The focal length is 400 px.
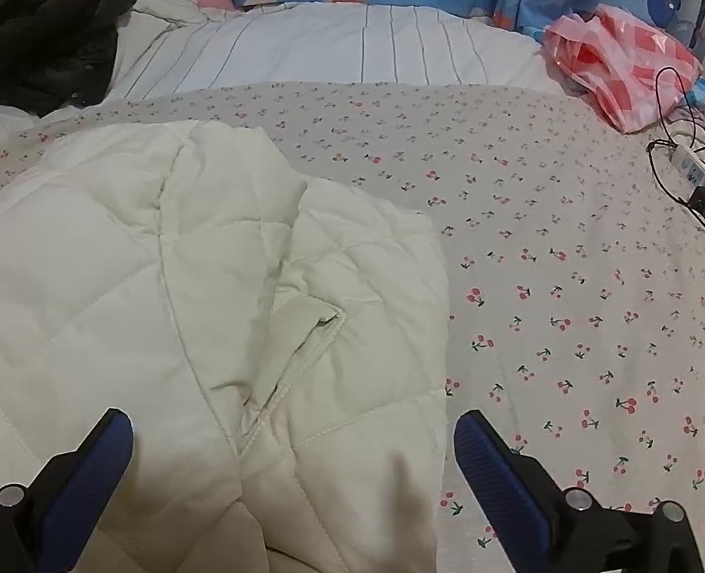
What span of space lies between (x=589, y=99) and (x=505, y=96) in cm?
21.9

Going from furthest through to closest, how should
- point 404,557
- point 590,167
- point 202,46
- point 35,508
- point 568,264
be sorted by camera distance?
point 202,46, point 590,167, point 568,264, point 404,557, point 35,508

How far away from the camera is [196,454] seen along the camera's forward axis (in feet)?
0.420

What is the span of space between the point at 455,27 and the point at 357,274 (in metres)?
0.747

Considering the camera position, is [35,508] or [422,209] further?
[422,209]

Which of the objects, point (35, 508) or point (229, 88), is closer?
point (35, 508)

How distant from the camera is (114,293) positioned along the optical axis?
0.475ft

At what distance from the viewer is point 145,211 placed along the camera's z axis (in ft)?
0.577

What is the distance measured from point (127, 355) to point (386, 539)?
0.423 ft

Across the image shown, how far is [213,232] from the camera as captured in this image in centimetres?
17.6

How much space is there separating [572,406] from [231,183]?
0.274m

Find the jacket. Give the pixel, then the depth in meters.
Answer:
(195, 333), 0.152 meters

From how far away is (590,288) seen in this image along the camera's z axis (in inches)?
12.82

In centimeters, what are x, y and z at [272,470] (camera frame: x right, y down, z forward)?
(-3.1, 7.6, 14.9)

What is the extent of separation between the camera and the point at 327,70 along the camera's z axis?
0.607 meters

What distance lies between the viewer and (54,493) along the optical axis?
0.056m

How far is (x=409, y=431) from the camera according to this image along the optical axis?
17.6cm

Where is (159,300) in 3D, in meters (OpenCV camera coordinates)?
(-0.081, 0.005, 0.152)
